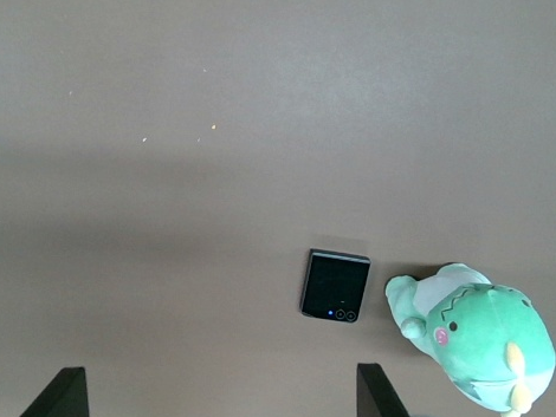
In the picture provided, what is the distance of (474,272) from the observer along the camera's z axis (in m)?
0.533

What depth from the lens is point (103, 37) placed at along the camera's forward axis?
49.4 centimetres

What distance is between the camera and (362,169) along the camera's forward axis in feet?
1.774

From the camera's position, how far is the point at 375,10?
50.4 cm

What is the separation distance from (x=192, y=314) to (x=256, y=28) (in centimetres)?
34.7

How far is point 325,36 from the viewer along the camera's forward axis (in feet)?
1.663

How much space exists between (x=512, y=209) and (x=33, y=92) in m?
0.575

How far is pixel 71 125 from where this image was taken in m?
0.512

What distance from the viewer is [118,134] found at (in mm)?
517

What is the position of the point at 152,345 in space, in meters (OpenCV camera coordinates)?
(-0.160, 0.174, 0.571)

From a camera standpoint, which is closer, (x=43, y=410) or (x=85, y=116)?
(x=43, y=410)

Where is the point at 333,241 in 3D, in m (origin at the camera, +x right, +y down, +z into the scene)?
(0.066, 0.040, 0.557)

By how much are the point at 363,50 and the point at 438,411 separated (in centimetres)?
46.9

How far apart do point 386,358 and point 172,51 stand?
0.456 metres

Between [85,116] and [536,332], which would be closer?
[536,332]

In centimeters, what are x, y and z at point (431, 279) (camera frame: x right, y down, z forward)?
(17.4, 8.1, 53.1)

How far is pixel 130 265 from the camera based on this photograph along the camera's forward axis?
1.802 feet

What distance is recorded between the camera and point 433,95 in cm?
52.6

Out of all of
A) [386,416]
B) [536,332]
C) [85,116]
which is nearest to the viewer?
[386,416]

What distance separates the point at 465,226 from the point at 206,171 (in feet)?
1.036

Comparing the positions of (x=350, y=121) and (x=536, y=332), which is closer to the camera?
(x=536, y=332)

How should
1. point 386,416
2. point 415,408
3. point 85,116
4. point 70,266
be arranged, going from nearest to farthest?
point 386,416
point 85,116
point 70,266
point 415,408

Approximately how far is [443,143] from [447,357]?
24.2 centimetres
